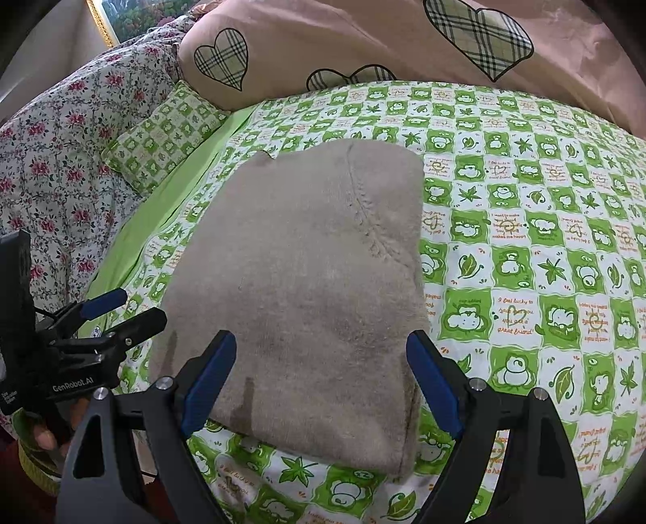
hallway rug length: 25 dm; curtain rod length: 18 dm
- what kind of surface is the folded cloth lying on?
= it's lying on a bed covered with a patterned sheet.
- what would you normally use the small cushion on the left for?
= it's normally for resting your head on or leaning against.
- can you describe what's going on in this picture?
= a folded grey-brown cloth is laid out on a green and white checked sheet, with black gripper jaws with blue tips reaching in from the bottom and left. around it there's a small green checked cushion, some floral fabric and a pinkish cover with plaid hearts. part of a person's hand shows at the lower left.
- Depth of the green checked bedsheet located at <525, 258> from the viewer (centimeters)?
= 15.9
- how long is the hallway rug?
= 25 dm
